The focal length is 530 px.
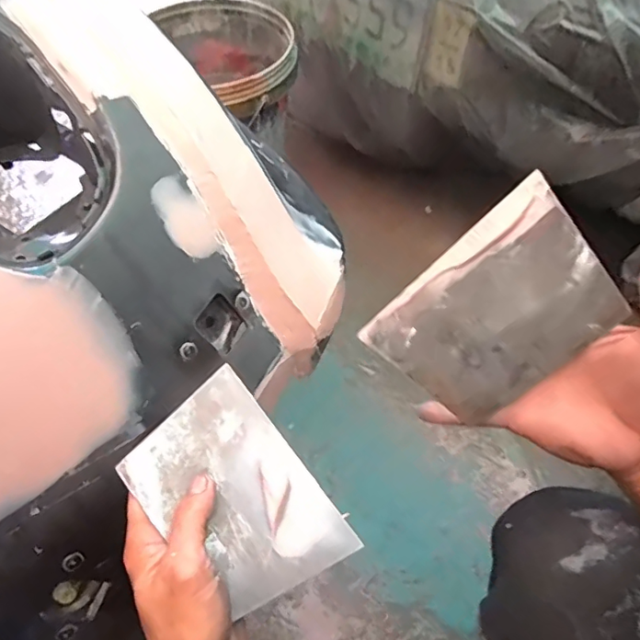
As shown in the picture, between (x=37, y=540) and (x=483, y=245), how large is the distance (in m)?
0.35

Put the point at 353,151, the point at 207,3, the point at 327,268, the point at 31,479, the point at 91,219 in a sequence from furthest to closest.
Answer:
the point at 353,151 → the point at 207,3 → the point at 327,268 → the point at 91,219 → the point at 31,479

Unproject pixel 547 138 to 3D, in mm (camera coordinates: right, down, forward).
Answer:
(353, -282, 932)

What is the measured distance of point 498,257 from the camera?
0.36 metres

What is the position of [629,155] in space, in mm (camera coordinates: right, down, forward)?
(435, -228, 854)

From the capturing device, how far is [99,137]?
1.193 ft

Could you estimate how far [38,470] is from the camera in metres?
0.31

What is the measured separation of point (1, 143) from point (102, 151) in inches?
4.01

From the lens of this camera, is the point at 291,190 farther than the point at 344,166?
No

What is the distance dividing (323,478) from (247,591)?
0.52 m

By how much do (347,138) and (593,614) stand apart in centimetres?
101.6

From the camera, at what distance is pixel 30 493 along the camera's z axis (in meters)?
0.31

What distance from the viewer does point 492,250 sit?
14.05 inches

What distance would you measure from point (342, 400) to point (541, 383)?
52.7 cm

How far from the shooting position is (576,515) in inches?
15.33

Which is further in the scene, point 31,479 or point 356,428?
point 356,428

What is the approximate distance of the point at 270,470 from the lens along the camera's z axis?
0.33 meters

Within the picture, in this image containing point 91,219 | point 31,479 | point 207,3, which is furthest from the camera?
point 207,3

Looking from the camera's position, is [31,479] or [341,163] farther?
[341,163]

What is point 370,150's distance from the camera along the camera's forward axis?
1.18 metres

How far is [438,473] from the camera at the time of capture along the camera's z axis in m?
0.85

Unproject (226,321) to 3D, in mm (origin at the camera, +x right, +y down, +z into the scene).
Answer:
(-75, 2, 410)

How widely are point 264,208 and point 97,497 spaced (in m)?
0.26
